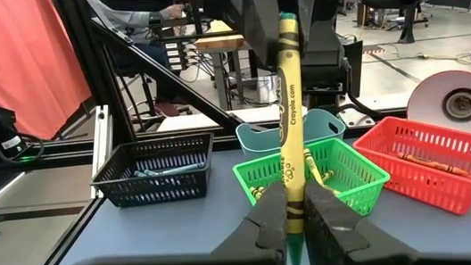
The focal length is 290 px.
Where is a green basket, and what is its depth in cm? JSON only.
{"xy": [351, 163], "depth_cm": 37.5}
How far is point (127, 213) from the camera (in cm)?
39.6
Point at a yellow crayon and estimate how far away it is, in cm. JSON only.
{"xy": [289, 92], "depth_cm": 10.6}
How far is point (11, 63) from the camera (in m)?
2.284
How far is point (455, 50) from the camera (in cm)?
371.3
